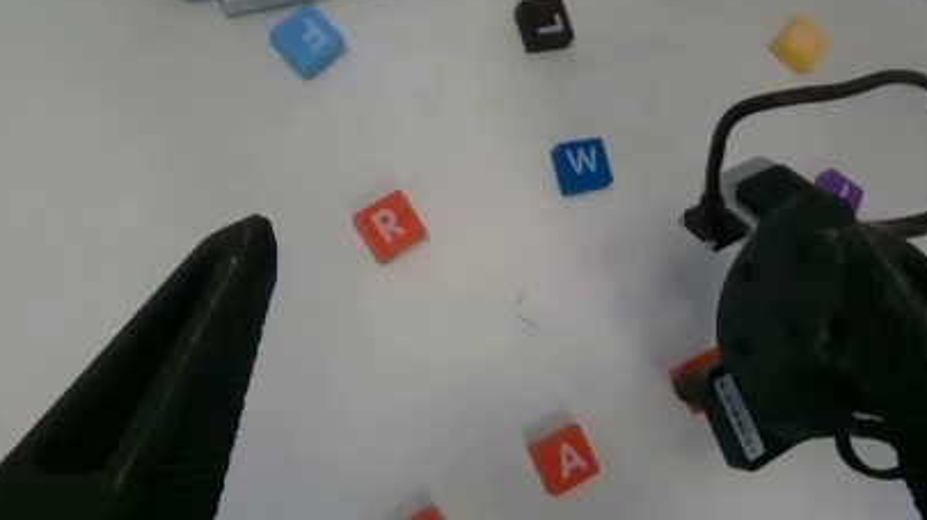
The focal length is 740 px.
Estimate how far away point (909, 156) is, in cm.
55.3
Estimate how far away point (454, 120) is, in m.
0.45
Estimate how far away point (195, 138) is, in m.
0.40
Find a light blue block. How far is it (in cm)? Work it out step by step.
Pixel: (305, 37)
Edge pixels: (287, 16), (328, 66)
Size in the image = √((328 - 287)² + (66 - 16)²) = 65 px
Physical size ≈ 3.5 cm
Distance = focal length · physical size / size in the image = 740 · 3.5 / 65 = 39.8 cm
